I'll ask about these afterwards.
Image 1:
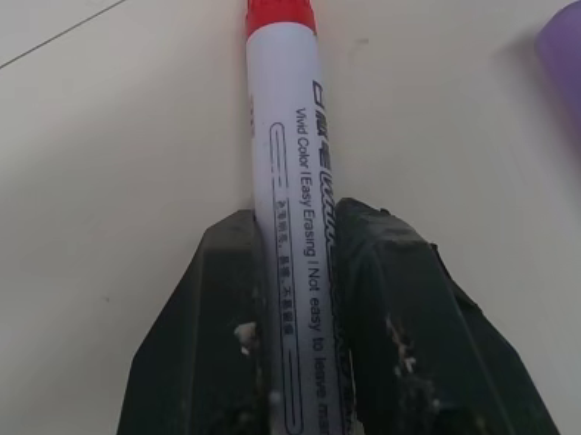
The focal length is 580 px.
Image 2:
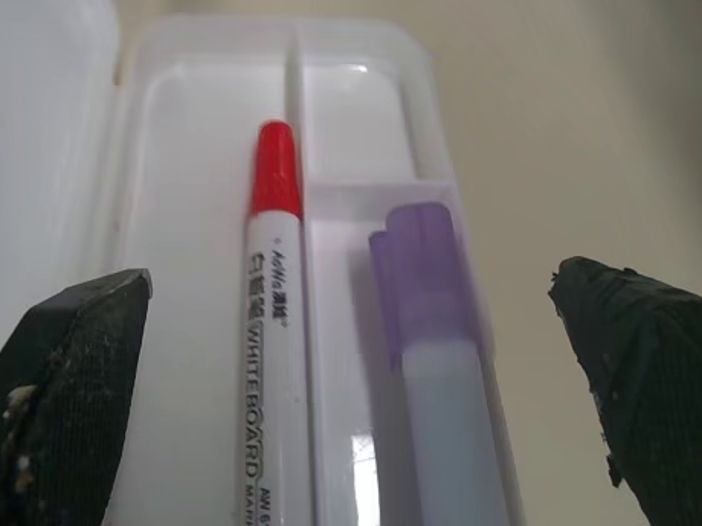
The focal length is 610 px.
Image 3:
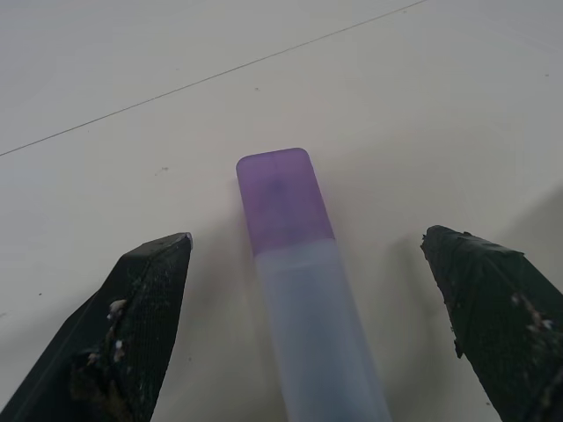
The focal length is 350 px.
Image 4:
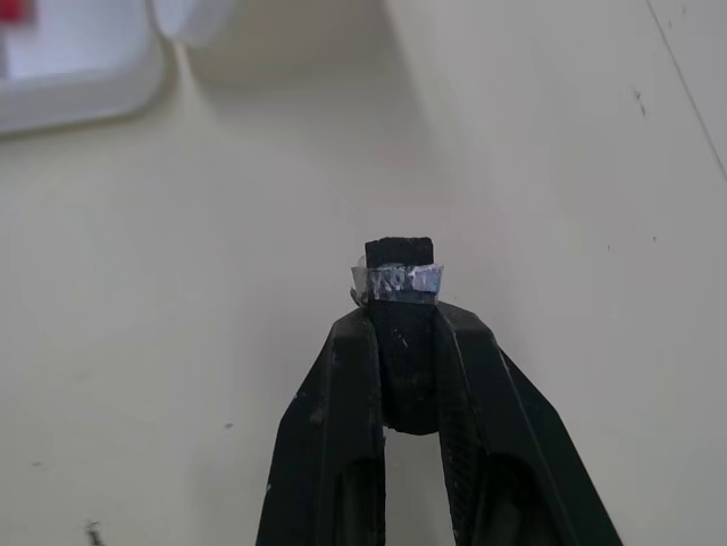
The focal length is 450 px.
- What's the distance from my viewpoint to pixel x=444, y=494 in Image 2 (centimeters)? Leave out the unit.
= 11.2
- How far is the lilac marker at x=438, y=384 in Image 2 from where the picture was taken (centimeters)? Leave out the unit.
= 12.0
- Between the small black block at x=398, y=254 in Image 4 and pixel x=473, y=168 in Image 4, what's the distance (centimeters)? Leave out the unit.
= 7.1
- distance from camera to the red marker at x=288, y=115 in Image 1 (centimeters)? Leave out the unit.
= 10.0
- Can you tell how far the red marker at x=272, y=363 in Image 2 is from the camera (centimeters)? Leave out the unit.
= 12.8
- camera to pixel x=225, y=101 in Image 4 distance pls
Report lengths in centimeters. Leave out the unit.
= 13.9
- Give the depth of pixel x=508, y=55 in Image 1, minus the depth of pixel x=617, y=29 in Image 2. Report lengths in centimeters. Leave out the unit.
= -10.0
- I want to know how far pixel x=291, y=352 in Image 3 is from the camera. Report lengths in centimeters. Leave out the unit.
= 9.3
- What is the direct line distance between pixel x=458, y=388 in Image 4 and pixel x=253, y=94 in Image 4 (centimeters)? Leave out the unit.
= 11.4
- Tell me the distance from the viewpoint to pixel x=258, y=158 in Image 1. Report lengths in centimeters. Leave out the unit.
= 10.1
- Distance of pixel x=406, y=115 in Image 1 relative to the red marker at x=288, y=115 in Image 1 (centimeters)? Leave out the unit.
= 2.8
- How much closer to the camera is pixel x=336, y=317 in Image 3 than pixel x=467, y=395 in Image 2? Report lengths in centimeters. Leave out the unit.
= 2.3
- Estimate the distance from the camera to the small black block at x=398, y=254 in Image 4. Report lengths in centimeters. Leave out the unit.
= 9.3
